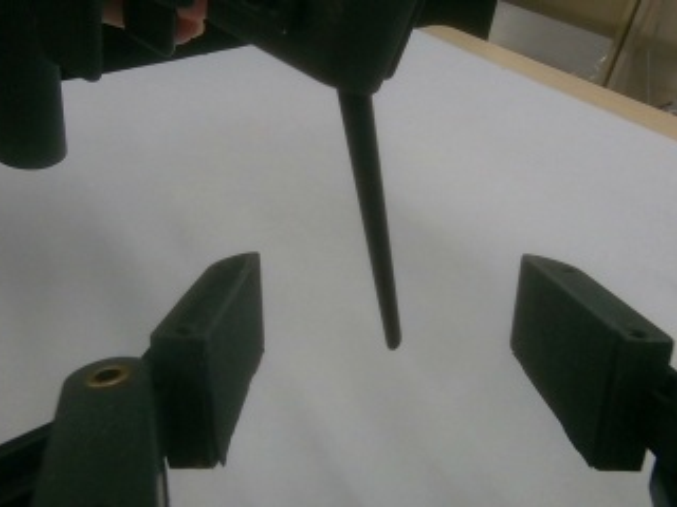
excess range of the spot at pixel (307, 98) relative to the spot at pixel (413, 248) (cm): 14.3
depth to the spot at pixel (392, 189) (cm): 31.3
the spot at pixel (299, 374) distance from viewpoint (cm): 20.8
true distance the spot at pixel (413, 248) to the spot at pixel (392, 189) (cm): 5.9
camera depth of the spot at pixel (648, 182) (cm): 31.9
